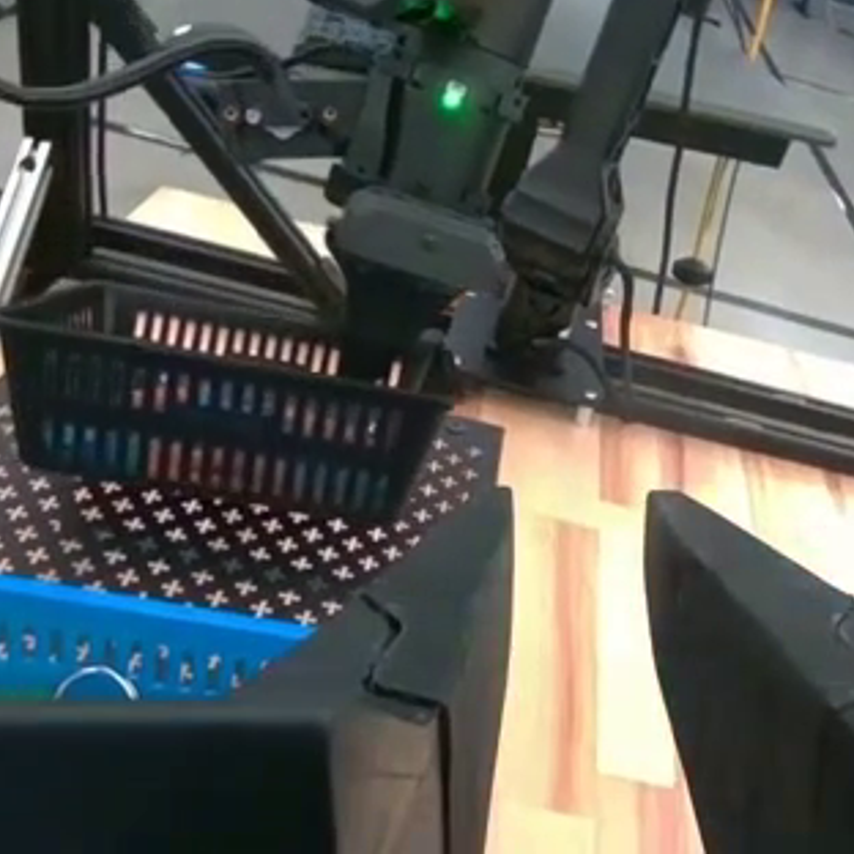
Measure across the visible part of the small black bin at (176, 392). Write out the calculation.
Actual size ≈ 21.7 cm
Edge pixels: (7, 367), (435, 433)
Size in pixels = √((435 − 7)² + (433 − 367)²) = 433 px
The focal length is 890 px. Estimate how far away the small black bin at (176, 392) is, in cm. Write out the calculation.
Distance from the camera = focal length × actual size ÷ size in pixels = 890 × 21.7 ÷ 433 = 44.6 cm
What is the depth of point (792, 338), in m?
3.106
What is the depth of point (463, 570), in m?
0.079
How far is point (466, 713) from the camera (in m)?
0.066
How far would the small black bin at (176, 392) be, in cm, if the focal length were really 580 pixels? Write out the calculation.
Distance from the camera = focal length × actual size ÷ size in pixels = 580 × 21.7 ÷ 433 = 29.1 cm
